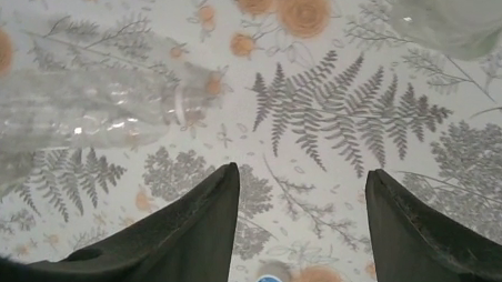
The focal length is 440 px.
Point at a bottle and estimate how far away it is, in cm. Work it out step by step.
Pixel: (110, 107)
Endpoints: (90, 70), (92, 147)
Apparent span = √((92 − 90)² + (147 − 70)²) = 77 px
True span ≈ 7.0 cm
Distance from the camera = focal length × true span / apparent span = 440 × 7.0 / 77 = 40.0 cm
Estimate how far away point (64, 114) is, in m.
0.40
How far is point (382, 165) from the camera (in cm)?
35.6
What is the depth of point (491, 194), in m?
0.34
